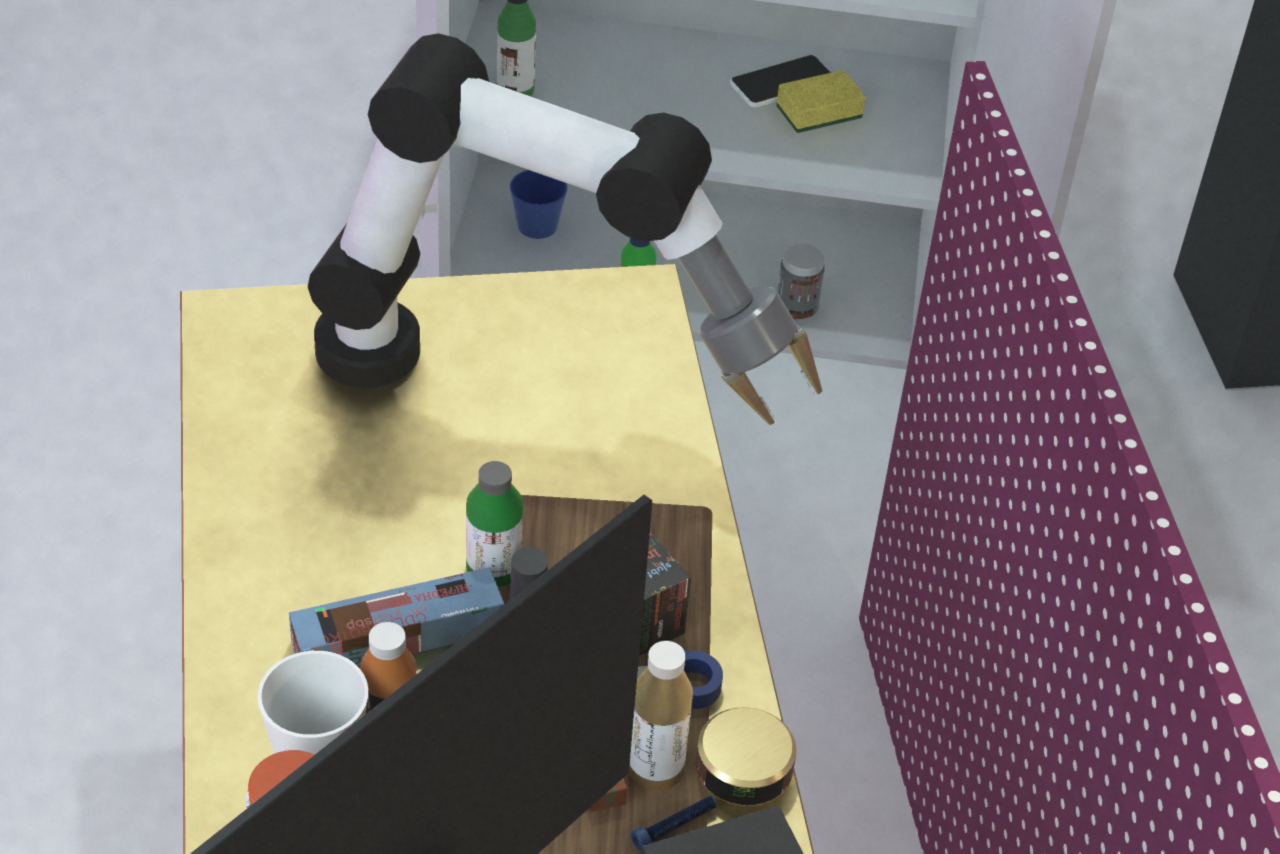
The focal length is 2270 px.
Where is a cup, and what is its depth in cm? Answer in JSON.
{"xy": [311, 700], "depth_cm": 193.2}
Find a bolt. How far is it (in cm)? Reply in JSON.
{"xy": [671, 822], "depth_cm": 191.4}
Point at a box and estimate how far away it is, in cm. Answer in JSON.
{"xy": [408, 606], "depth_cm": 202.8}
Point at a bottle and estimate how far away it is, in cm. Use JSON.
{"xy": [661, 719], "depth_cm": 188.1}
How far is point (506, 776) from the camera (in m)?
1.611
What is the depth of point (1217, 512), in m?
3.107
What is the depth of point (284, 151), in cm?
354.2
